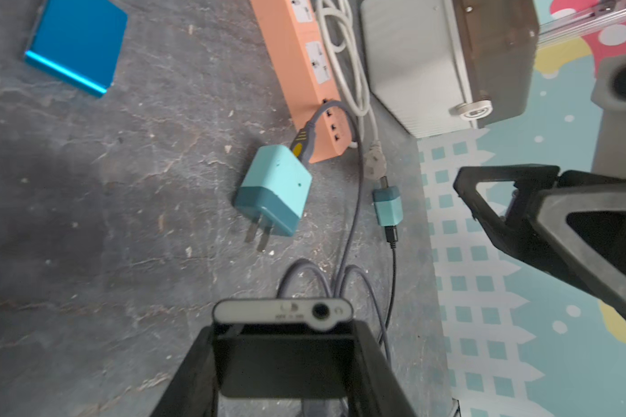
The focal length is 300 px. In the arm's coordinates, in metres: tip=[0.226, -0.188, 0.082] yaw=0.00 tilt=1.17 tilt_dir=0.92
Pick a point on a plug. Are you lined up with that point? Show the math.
Plug: at (270, 201)
Going straight down, the gripper lands at: (151, 331)
Offset right in the picture ≈ 0.053 m
Offset up in the picture ≈ 0.064 m
Picture right, in the arm's axes = (cos(yaw), sin(yaw)) = (cos(0.00), sin(0.00)) = (1.000, 0.000)
Picture up, in the arm's axes = (-sin(yaw), cos(yaw)) = (0.000, 1.000)
Move = offset right · picture right + offset up · picture up = 0.053 · (1.000, 0.000) + 0.064 · (0.000, 1.000) = (0.053, 0.064) m
Target = tip + move = (0.226, -0.188) + (0.053, 0.064) = (0.279, -0.124) m
Distance to move = √(0.053² + 0.064²) = 0.083 m
Lined up (within 0.02 m)? 0.083 ≥ 0.02, so no
